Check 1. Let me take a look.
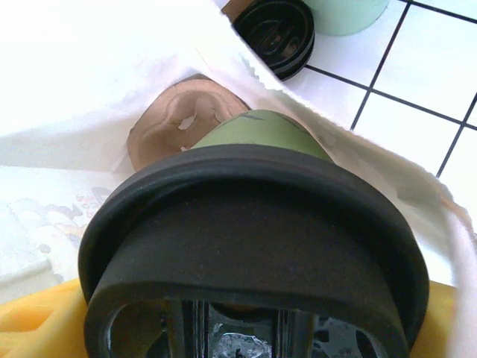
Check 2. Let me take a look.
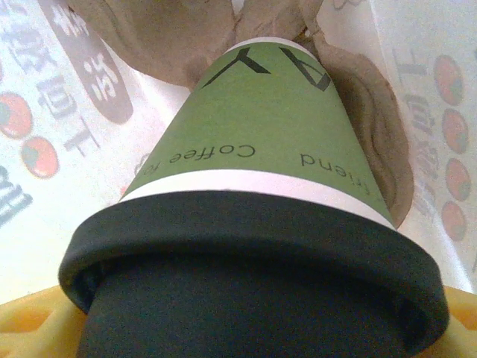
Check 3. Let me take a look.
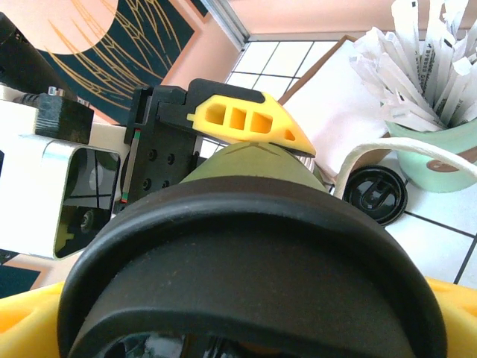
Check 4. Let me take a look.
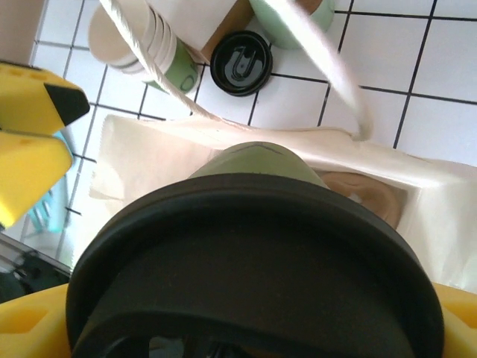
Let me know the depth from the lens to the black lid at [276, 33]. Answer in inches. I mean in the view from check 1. 12.4 inches from the camera.
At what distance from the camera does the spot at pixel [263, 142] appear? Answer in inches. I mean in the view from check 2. About 2.4 inches from the camera.
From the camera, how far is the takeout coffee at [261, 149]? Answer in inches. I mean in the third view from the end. About 2.3 inches.
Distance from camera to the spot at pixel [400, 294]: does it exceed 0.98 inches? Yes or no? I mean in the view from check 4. Yes
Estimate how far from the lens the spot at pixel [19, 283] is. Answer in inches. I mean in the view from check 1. Around 15.2 inches.
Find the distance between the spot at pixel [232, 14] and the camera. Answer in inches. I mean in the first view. That's 12.2 inches.
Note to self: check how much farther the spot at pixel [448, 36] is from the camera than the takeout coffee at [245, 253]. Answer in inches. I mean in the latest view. The spot at pixel [448, 36] is 12.2 inches farther back.
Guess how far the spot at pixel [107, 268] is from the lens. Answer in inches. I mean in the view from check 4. The spot at pixel [107, 268] sits about 2.6 inches away.
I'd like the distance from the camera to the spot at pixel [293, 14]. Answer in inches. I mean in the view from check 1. Around 11.9 inches.
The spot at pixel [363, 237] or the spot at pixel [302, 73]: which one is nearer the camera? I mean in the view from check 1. It's the spot at pixel [363, 237].
